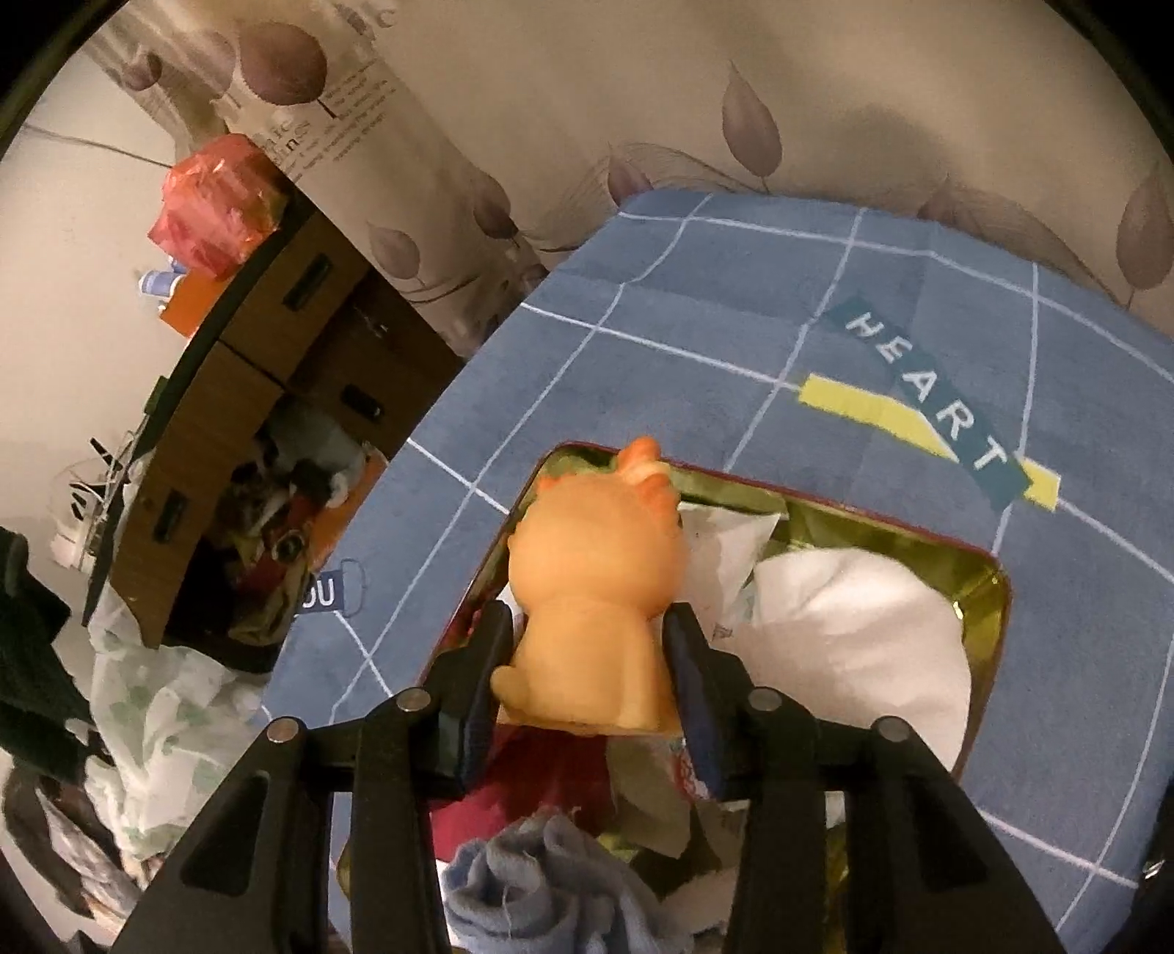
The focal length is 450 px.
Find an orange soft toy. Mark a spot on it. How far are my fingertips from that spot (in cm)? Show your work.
Where the fingertips would meet: pixel (588, 623), depth ~ 12.9 cm
Orange soft toy: pixel (596, 551), depth ~ 9.9 cm
Ahead = object depth - fingertip depth = 9.9 - 12.9 = -3.0 cm
Right of the fingertips ~ 0.2 cm
Down from the fingertips ~ -2.5 cm
Straight-line distance = sqrt(ahead**2 + right**2 + down**2) = sqrt((-3.0)**2 + 0.2**2 + (-2.5)**2) = 3.9 cm
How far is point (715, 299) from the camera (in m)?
0.24
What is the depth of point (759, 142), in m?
0.22
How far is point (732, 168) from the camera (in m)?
0.26
